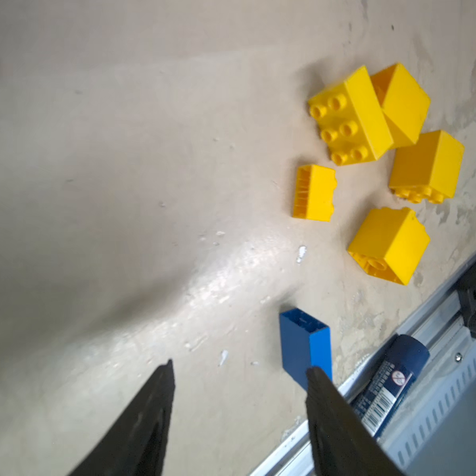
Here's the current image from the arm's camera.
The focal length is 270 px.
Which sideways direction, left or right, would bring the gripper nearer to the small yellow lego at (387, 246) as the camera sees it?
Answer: right
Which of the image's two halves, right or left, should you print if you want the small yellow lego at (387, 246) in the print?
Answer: right
